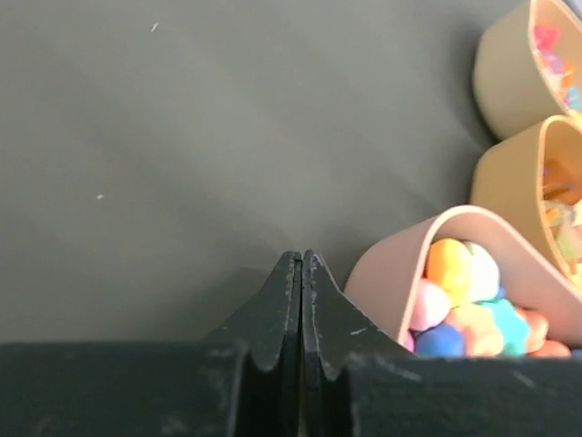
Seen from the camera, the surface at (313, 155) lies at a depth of 18.5 centimetres.
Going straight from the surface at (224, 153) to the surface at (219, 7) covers 6.4 centimetres.
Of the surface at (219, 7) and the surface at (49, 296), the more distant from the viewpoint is the surface at (219, 7).
